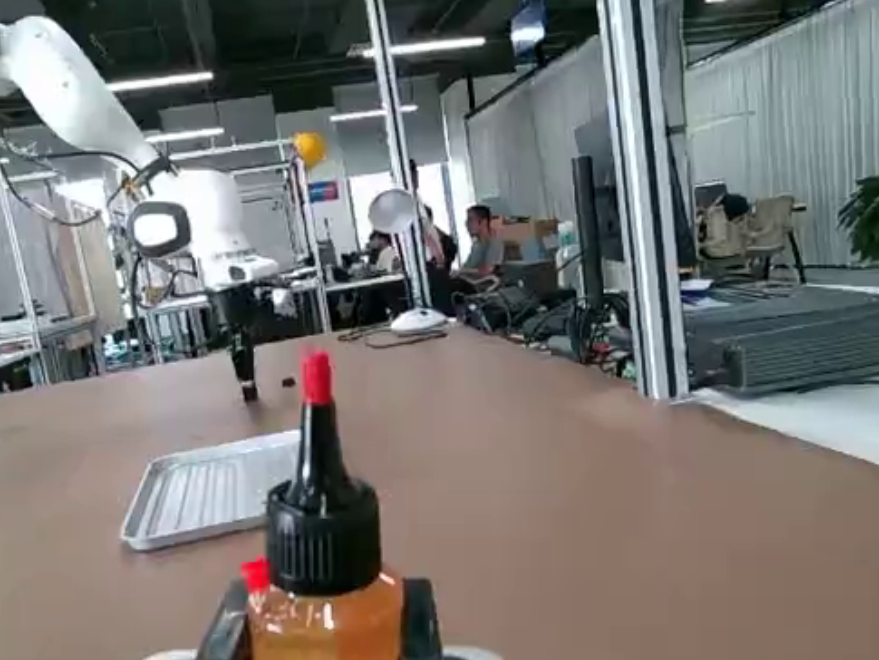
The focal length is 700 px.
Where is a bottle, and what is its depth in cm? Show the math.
Pixel: (325, 621)
Edges: (269, 572), (392, 572)
Apparent size = 392 - 269 = 123 px
True size ≈ 2.3 cm
Depth = focal length × true size / apparent size = 700 × 2.3 / 123 = 13.1 cm
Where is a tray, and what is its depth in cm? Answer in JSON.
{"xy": [200, 494], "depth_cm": 68.1}
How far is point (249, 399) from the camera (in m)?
1.118
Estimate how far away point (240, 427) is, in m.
0.960
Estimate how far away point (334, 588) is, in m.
0.127
